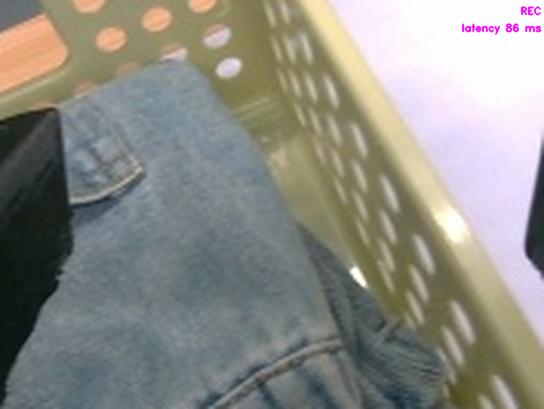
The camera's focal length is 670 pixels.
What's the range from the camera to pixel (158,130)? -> 174 mm.
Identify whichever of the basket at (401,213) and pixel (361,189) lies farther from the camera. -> Pixel (361,189).
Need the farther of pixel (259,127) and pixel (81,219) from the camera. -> Pixel (259,127).
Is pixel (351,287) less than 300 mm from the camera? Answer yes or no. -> Yes.
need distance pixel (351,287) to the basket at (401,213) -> 28 mm.
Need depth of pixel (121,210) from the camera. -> 167 mm.
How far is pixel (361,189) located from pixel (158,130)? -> 55 mm.
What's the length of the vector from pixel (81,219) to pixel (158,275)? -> 25 mm.
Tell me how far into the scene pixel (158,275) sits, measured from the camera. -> 162 mm.
